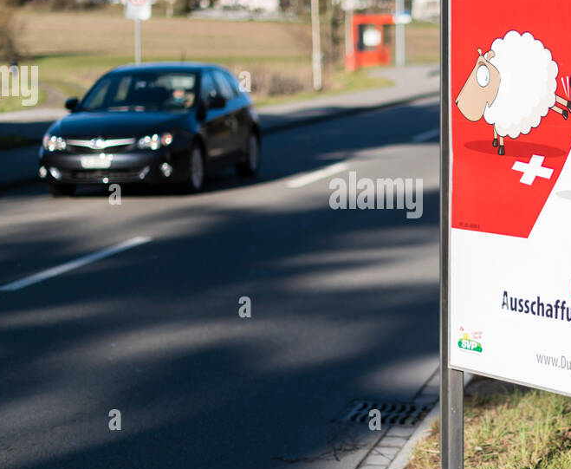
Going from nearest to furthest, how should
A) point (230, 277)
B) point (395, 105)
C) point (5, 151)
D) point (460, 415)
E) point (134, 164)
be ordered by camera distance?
point (460, 415) < point (230, 277) < point (134, 164) < point (5, 151) < point (395, 105)

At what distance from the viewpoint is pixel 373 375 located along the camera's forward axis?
7597 mm

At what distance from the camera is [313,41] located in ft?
156

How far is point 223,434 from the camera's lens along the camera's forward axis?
634 cm

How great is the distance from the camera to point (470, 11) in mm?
4742

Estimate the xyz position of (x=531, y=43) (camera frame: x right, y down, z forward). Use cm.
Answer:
(91, -71, 453)

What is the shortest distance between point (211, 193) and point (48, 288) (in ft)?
21.1

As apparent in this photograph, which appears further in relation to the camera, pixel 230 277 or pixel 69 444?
pixel 230 277

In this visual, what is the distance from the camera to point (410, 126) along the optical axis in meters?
28.4

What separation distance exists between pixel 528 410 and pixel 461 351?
1.65 meters

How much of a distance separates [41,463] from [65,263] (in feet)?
17.6

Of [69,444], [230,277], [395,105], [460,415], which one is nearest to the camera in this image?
[460,415]

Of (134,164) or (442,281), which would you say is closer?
(442,281)

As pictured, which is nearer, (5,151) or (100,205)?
(100,205)

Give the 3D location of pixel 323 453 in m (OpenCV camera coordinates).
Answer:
(0.19, 1.09, 6.11)

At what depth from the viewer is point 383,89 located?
144ft

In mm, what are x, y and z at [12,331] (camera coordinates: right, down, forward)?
(-1857, 663, 8573)

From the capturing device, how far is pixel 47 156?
15350 millimetres

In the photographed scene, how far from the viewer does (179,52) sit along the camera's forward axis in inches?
2722

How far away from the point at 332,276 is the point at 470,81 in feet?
19.7

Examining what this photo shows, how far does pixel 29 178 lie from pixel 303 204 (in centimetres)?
437

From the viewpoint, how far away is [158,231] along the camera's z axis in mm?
13055

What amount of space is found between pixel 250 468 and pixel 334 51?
44.1 metres
